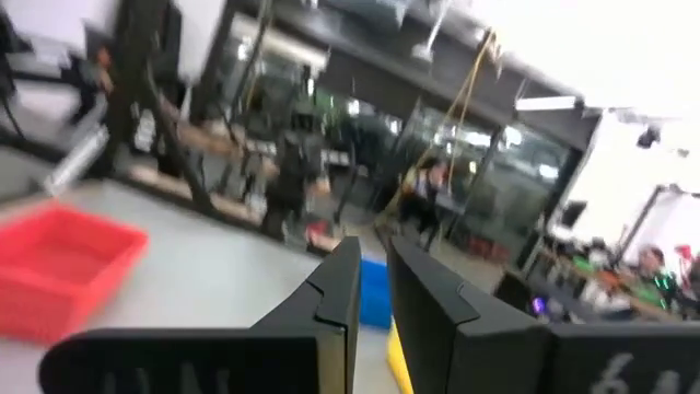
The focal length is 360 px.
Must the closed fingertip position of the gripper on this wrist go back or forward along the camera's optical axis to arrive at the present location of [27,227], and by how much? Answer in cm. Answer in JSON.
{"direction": "forward", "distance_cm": 26.5}

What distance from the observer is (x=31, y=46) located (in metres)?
0.642

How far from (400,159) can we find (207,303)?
12.075 ft

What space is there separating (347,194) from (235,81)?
65.40 inches

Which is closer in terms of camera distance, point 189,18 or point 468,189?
point 189,18

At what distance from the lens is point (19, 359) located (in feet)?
0.963

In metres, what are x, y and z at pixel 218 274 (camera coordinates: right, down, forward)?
(-0.201, 0.123, 0.552)

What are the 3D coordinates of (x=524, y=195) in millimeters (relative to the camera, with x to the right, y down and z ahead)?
(2116, 5, 4268)

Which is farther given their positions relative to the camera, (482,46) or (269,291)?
(482,46)

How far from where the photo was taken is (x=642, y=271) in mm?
3150

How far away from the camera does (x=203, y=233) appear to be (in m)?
0.671

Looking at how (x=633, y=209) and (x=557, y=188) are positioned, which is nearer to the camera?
(x=633, y=209)

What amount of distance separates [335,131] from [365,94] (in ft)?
10.922

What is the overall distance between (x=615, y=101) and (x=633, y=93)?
0.613 ft

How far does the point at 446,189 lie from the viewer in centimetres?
416.7

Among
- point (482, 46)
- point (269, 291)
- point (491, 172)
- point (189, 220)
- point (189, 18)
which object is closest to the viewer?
point (269, 291)

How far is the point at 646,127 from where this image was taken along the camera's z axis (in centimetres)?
368.6

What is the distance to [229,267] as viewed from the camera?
58.6 centimetres

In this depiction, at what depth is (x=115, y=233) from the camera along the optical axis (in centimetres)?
42.8

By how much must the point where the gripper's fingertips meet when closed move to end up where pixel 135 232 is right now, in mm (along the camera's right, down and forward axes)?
(-270, 27, 324)

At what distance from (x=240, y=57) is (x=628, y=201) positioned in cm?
413.3

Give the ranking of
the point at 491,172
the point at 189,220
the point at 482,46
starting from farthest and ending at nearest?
the point at 491,172 → the point at 482,46 → the point at 189,220

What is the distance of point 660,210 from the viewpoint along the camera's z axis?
3.350 metres

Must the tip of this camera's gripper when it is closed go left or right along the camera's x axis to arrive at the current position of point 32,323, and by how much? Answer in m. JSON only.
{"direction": "left", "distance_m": 0.282}

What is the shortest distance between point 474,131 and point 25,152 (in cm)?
402.4

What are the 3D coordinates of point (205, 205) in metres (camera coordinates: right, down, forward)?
(-0.296, 0.021, 0.739)

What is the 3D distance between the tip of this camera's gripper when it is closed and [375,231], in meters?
4.147
